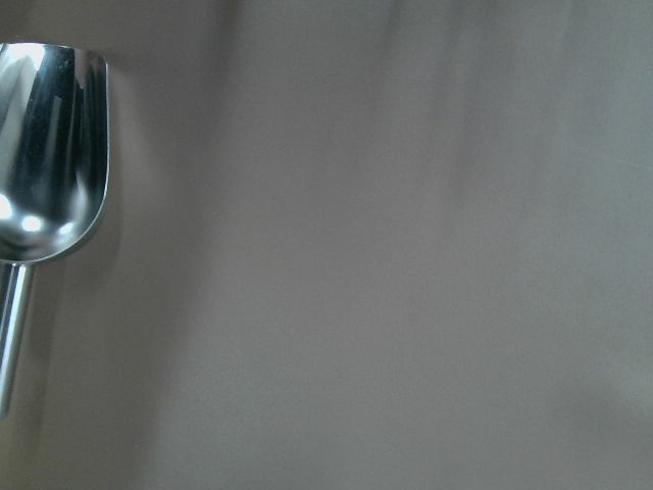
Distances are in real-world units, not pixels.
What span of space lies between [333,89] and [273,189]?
0.267 feet

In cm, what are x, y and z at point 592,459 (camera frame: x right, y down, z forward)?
(20.3, 16.6, 36.1)

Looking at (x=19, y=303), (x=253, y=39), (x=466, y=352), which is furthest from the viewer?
(x=466, y=352)

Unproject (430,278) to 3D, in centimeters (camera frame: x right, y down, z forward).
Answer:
(7.5, 2.5, 34.4)

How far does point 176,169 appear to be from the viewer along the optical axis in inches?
12.91

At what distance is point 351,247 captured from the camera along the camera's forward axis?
33.9cm

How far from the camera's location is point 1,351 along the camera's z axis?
285 millimetres

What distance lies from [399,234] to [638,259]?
182 mm

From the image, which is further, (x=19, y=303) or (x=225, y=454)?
(x=225, y=454)

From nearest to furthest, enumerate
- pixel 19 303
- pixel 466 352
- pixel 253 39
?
pixel 19 303, pixel 253 39, pixel 466 352

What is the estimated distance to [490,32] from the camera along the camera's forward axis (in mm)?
334

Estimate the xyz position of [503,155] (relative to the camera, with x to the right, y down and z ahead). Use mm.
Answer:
(127, -63, 341)

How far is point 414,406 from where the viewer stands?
0.350 m

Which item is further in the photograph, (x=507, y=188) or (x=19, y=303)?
(x=507, y=188)

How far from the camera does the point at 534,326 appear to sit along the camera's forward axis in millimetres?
351

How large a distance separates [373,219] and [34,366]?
0.858 feet

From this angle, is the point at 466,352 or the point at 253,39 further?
the point at 466,352

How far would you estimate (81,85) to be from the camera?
11.71 inches

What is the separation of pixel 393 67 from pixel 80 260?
25.7cm

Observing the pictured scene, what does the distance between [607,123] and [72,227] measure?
1.224ft

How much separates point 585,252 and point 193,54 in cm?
31.5

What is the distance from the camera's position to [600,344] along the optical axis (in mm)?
355

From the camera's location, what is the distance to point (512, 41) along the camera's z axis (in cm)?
33.5
